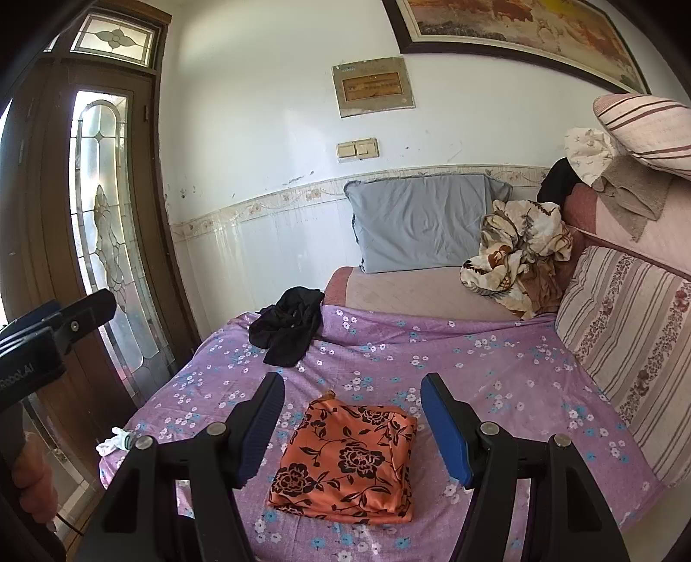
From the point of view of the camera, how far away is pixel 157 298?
1048mm

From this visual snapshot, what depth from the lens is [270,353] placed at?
32.52 inches

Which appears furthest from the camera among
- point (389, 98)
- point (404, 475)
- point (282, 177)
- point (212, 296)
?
point (212, 296)

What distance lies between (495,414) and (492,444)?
1.756 ft

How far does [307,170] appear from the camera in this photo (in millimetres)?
1020

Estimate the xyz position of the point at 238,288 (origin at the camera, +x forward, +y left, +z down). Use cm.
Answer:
(127.7, 56.8, -6.9)

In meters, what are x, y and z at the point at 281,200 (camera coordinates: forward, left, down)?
(1.078, 0.299, -0.445)

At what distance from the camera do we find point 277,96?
0.904 m

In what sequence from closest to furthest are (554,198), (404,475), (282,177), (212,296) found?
(404,475)
(554,198)
(282,177)
(212,296)

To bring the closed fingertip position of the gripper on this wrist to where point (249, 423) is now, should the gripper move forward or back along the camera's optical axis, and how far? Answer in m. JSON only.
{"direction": "back", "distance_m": 0.047}

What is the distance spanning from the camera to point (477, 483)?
0.061 meters

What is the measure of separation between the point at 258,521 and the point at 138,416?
1.822 ft

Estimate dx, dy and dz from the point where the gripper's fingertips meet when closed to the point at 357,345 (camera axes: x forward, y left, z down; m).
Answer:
(0.712, -0.024, 0.101)

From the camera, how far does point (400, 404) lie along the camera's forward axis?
23.00 inches

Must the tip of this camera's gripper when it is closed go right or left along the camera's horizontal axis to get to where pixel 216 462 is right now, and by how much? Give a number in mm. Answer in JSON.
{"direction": "left", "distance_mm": 40}

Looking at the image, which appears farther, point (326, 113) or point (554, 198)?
point (326, 113)

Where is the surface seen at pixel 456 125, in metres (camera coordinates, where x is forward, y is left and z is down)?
(0.853, -0.439, -0.728)

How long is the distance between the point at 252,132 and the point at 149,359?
1.151 m

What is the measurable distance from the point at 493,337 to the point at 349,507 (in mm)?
667

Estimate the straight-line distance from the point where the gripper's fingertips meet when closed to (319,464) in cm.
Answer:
34.8

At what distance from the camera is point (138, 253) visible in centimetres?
93.2

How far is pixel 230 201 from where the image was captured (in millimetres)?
1114

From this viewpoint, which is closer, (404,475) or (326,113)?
(404,475)

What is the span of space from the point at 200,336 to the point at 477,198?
1.505 m

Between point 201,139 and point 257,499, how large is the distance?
1461 mm

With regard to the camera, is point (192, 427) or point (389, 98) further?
point (389, 98)

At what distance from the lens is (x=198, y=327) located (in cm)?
130.8
